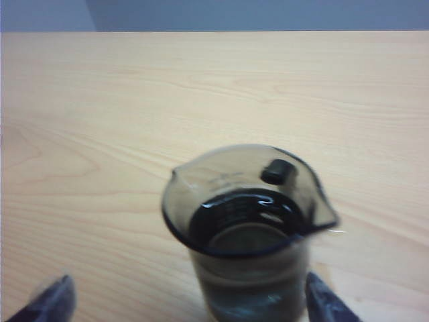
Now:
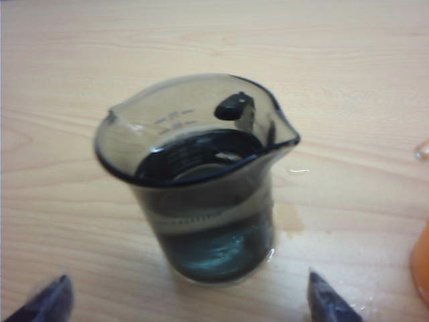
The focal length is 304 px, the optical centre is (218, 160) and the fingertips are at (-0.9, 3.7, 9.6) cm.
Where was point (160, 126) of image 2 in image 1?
[212, 184]
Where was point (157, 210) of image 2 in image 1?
[206, 268]
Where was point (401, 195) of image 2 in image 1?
out of view
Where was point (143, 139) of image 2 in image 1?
[196, 195]
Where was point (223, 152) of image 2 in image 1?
[266, 212]
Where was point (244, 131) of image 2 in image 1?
[286, 195]
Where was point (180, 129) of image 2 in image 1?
[229, 187]
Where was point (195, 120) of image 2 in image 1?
[243, 181]
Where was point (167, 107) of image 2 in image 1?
[221, 169]
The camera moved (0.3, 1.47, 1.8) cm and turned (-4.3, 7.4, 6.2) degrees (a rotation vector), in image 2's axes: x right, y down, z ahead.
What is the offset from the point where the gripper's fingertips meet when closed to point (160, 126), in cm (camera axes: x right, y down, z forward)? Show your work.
In image 1: (212, 184)
Lens distortion: small
Corrected for the turn = (212, 184) rotated by (4.3, -7.4, -6.2) degrees = (174, 164)
Shift in y = 164 − 126 = 38 px
Pixels from centre = 164 − 160 = 4 px
Depth = (focal length × move down − pixels from centre × move ahead) / shift = (304 × 1.47 − 4 × 1.8) / 38 = (446.88 − 7.2) / 38 = 439.68 / 38 = 11.6 cm
Right of the camera = (x − centre x) × depth / focal length = (160 − 218) × 11.6 / 304 = -2.2 cm
Down from the camera = (y − centre y) × depth / focal length = (126 − 160) × 11.6 / 304 = -1.3 cm
From the fingertips = (right, down, depth) − fingertips = (-2.2, -1.3, 11.6) − (-0.9, 3.7, 9.6) = (-1.3, -5.0, 2.0) cm
Would closing now pinch that exact spot? no
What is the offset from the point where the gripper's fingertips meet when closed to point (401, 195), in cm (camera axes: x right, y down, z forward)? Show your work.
In image 1: out of view, so can't triangulate
Depth ≈ 14.0 cm
Right of the camera = (x − centre x) × depth / focal length = (401 − 218) × 14.0 / 304 = 8.4 cm
Down from the camera = (y − centre y) × depth / focal length = (195 − 160) × 14.0 / 304 = 1.6 cm
From the fingertips = (right, down, depth) − fingertips = (8.4, 1.6, 14.0) − (-0.9, 3.7, 9.6) = (9.3, -2.1, 4.4) cm
Would closing now pinch that exact spot? no
